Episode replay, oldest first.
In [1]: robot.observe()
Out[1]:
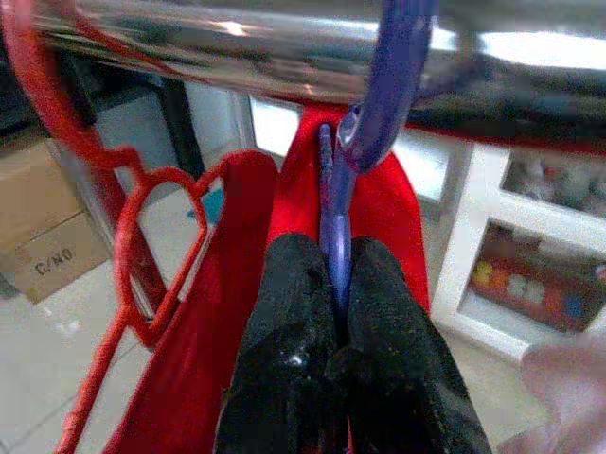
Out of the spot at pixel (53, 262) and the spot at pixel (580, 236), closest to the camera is the spot at pixel (580, 236).
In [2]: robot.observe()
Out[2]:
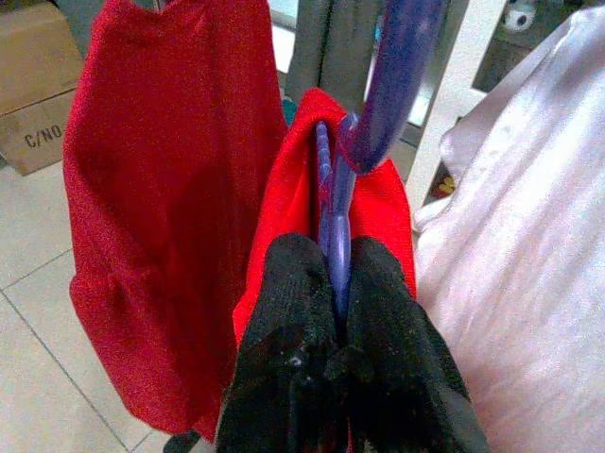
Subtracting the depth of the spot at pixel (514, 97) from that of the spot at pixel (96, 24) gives -4.6 centimeters.
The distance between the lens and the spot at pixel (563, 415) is 25.2 centimeters.
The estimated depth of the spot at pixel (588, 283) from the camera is 23.3 centimeters.
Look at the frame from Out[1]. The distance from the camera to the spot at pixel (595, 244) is 67.5 centimeters.
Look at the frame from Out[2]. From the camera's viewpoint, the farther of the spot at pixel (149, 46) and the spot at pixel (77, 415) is the spot at pixel (77, 415).
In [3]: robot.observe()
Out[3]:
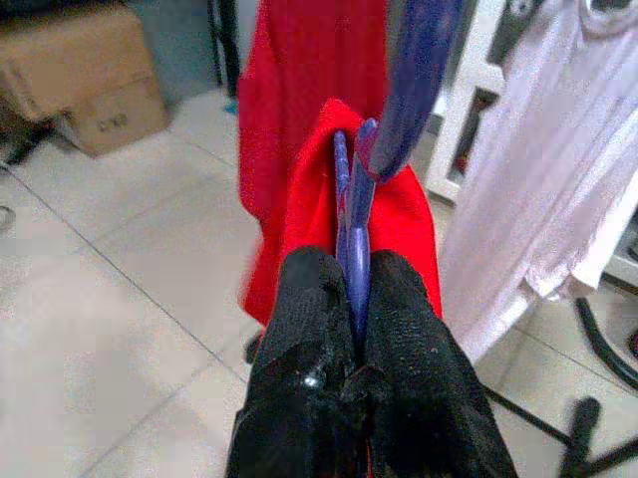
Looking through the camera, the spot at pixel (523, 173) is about 47.6 centimeters away.
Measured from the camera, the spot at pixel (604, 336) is 104.3 centimeters away.
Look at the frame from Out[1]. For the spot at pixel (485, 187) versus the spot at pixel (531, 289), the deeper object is the spot at pixel (531, 289).
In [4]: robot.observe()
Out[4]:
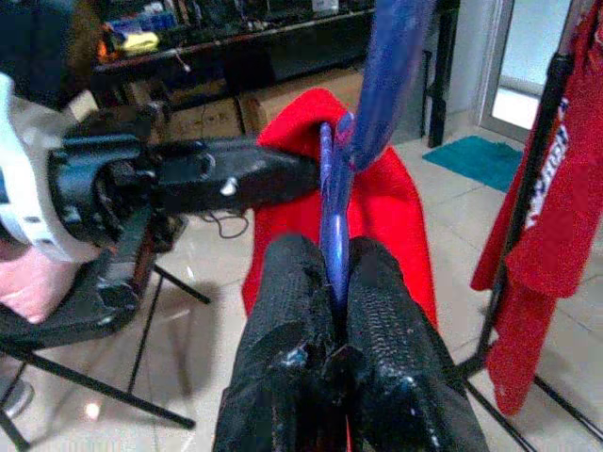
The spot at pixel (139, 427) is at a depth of 93.2 centimeters.
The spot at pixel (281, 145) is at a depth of 15.2 centimeters.
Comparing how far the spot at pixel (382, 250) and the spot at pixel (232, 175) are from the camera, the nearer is the spot at pixel (382, 250).
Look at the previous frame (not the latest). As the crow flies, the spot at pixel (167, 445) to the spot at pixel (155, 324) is 29.0 centimeters.
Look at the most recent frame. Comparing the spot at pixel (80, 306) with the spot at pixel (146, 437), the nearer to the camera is the spot at pixel (80, 306).
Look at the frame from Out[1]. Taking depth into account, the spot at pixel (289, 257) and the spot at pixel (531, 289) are 104.4 centimeters apart.
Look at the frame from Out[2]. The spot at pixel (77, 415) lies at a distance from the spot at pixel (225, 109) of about 79.9 centimeters.
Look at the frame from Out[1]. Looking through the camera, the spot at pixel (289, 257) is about 7.6 centimeters away.
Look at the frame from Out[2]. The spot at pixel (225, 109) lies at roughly 30.6 centimeters from the camera.
